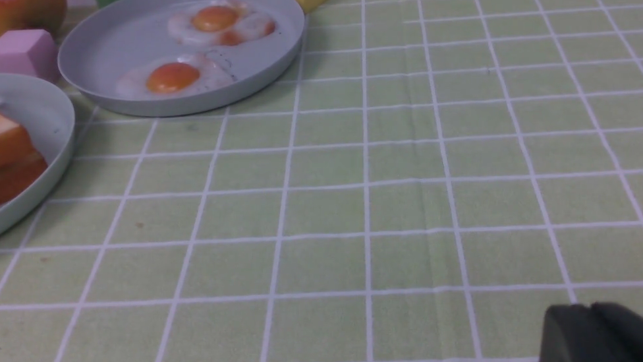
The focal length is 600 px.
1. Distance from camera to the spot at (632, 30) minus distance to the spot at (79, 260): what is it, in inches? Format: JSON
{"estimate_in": 4.7}
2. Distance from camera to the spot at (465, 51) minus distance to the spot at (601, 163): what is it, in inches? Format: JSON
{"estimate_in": 4.3}
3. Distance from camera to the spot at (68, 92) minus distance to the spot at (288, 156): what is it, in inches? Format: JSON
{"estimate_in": 3.3}
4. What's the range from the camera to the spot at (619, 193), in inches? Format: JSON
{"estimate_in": 12.6}
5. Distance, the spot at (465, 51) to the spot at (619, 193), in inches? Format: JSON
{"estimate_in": 6.8}
